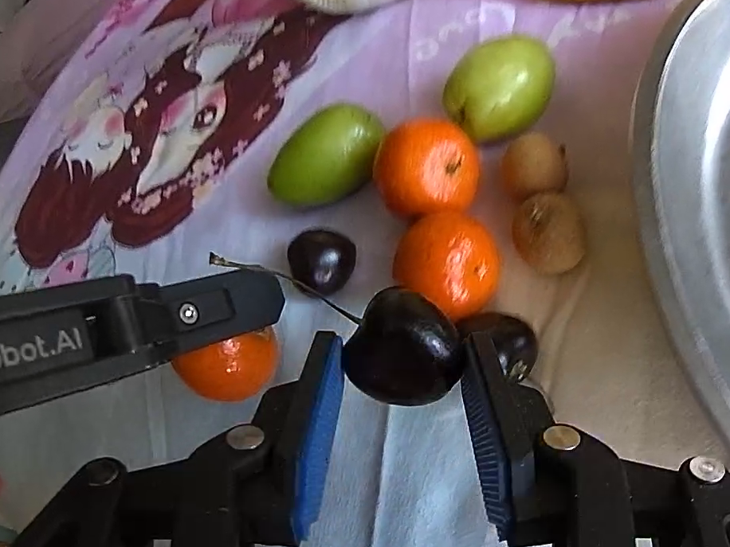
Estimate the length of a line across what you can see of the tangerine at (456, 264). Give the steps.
True size ≈ 3.4 cm
Edge pixels: (406, 231), (495, 291)
Size in pixels = sqrt((495 - 406)^2 + (291 - 231)^2) = 107 px
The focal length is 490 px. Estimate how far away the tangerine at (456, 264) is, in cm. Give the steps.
Depth = focal length * true size / size in pixels = 490 * 3.4 / 107 = 15.6 cm
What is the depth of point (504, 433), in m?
0.08
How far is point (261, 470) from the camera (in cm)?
7.3
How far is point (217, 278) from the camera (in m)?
0.12
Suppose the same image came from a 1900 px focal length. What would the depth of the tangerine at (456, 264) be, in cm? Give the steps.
Depth = focal length * true size / size in pixels = 1900 * 3.4 / 107 = 60.4 cm
